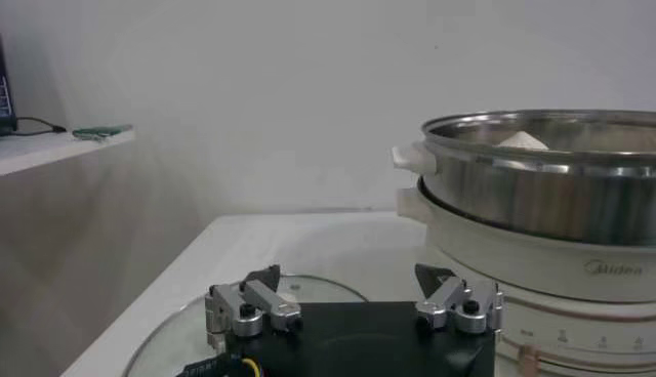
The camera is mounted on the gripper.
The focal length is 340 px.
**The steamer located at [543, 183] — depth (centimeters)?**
26.5

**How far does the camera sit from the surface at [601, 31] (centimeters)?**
59.4

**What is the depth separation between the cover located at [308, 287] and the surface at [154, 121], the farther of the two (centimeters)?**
24.4

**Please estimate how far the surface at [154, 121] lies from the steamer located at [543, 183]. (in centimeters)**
72.5

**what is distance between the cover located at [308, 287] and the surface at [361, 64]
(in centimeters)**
42.5

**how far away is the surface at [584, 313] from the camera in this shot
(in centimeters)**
28.5

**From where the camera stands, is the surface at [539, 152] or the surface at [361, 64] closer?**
surface at [539, 152]

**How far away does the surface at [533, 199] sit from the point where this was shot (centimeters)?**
27.4

